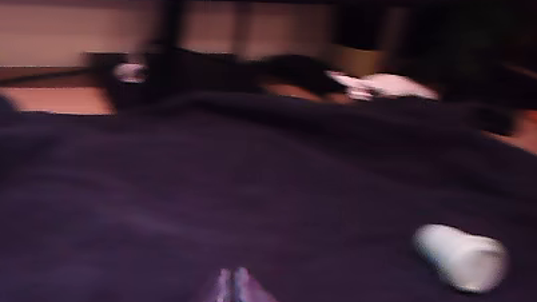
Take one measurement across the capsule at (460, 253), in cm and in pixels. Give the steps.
Actual span ≈ 3.3 cm
Edges: (451, 286), (466, 233)
Span in the image = √((466 − 451)² + (286 − 233)²) = 55 px
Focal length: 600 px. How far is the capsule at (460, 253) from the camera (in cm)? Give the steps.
Depth = focal length × actual span ÷ span in the image = 600 × 3.3 ÷ 55 = 36.0 cm
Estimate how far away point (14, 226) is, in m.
0.374
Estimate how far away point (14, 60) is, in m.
0.669
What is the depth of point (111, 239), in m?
0.374
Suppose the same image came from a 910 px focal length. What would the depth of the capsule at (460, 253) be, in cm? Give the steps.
Depth = focal length × actual span ÷ span in the image = 910 × 3.3 ÷ 55 = 54.6 cm
